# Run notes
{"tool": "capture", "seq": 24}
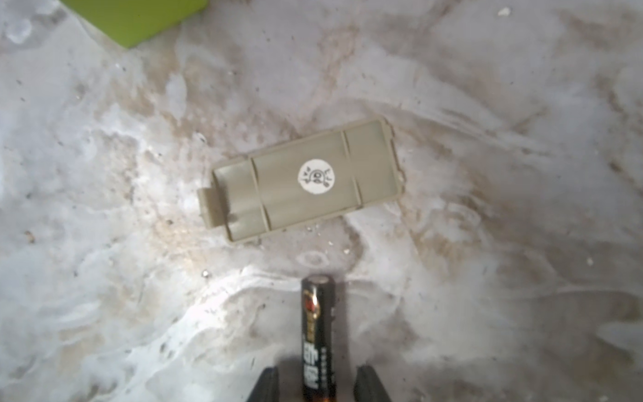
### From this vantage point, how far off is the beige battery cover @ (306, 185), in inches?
3.7 in.

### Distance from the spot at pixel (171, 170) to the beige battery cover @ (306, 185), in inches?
1.7 in.

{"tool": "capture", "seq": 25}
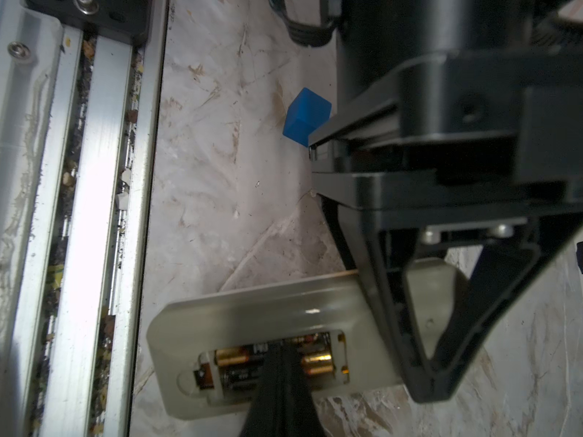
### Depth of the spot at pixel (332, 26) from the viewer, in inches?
3.2 in.

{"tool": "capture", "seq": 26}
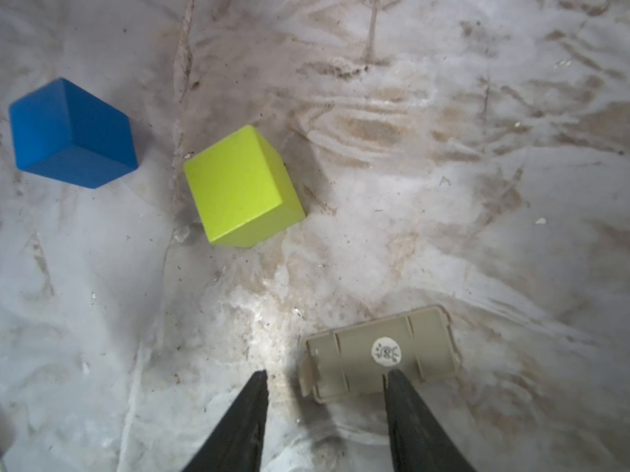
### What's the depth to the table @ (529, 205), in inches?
3.8 in.

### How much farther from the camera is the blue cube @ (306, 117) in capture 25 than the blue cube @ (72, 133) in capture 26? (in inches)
3.7 in.

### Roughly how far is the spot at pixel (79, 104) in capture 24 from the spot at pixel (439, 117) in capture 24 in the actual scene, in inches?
4.5 in.

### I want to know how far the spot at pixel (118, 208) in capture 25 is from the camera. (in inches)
6.5 in.

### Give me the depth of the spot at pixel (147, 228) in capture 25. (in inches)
6.7 in.

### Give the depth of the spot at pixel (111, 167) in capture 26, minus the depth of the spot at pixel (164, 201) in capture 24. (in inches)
1.3 in.

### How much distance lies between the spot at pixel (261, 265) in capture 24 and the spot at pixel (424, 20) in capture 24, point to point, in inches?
3.4 in.

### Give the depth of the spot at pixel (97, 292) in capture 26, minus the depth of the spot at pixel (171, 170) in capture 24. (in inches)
1.6 in.

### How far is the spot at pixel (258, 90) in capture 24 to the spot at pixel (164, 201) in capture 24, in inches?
1.8 in.

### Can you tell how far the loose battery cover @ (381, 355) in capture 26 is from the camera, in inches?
4.0 in.

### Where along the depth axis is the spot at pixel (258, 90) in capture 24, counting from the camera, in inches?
3.8 in.

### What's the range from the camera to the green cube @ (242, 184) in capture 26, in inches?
3.6 in.

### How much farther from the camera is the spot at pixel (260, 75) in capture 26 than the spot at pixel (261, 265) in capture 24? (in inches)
1.2 in.

